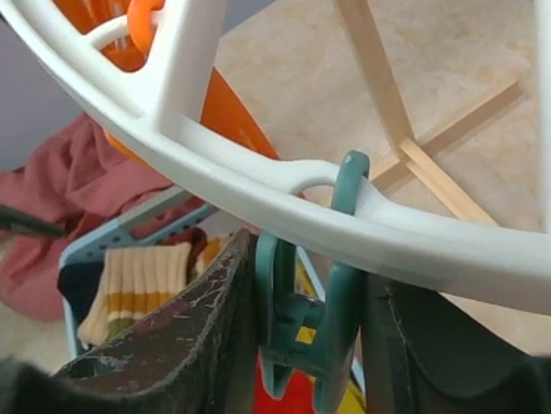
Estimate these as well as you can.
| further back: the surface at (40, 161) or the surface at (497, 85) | The surface at (40, 161). |
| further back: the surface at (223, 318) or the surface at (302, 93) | The surface at (302, 93). |
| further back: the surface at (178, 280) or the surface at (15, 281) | The surface at (15, 281). |
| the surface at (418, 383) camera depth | 2.5 inches. |
